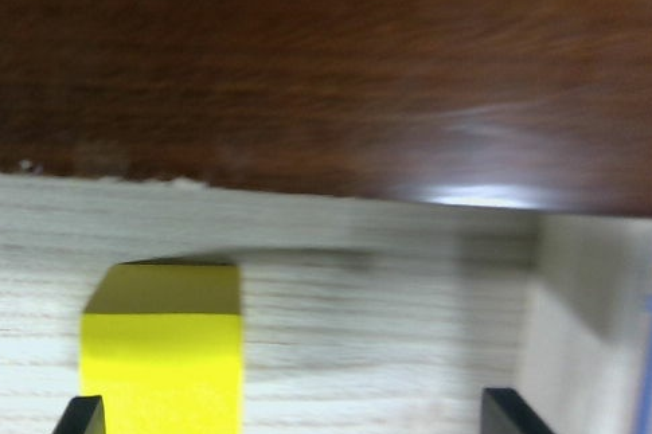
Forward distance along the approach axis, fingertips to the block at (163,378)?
3 cm.

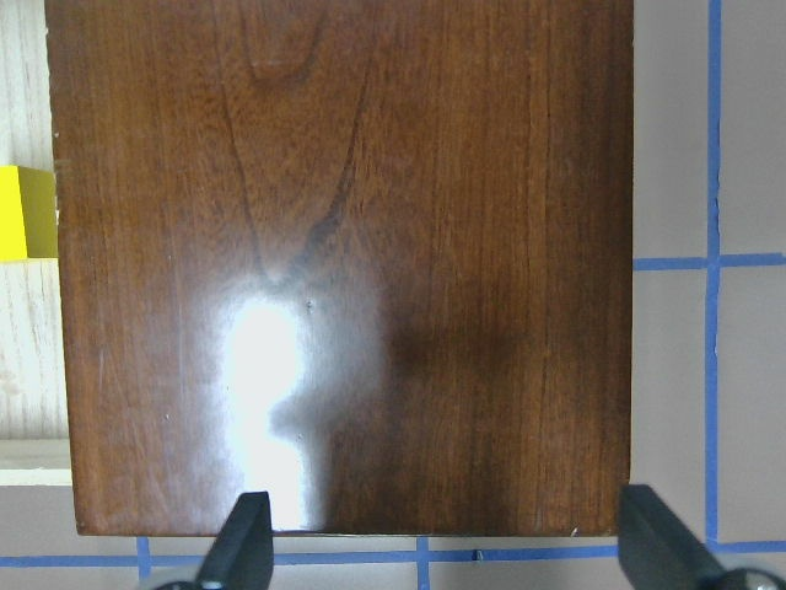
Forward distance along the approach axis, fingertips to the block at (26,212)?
15 cm.

